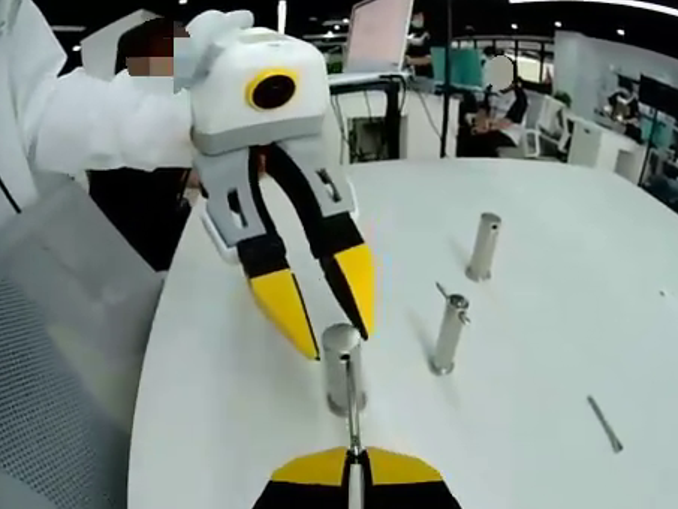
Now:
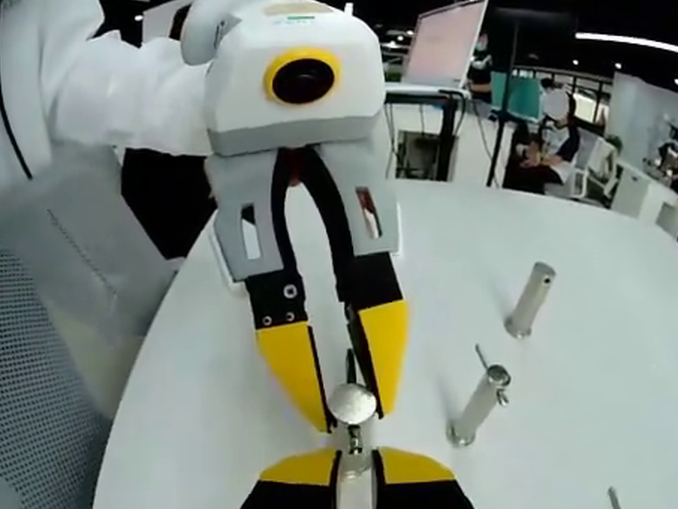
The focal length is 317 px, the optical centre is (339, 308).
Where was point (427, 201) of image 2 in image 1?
[382, 178]
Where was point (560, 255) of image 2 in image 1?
[509, 207]
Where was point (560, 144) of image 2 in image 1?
[508, 108]
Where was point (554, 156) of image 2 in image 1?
[503, 120]
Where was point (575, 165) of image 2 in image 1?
[525, 126]
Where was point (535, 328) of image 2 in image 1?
[493, 271]
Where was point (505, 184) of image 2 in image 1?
[458, 154]
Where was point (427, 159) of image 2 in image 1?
[377, 141]
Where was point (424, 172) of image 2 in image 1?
[376, 155]
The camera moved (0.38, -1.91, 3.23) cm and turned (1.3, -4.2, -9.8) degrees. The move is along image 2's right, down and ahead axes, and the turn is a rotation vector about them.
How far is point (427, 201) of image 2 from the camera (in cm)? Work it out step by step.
In image 1: (382, 178)
Lens distortion: too large to triangulate
Depth by eye ≈ 45.4 cm
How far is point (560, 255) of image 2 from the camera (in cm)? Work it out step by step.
In image 1: (509, 207)
Lens distortion: too large to triangulate
Depth by eye ≈ 35.2 cm
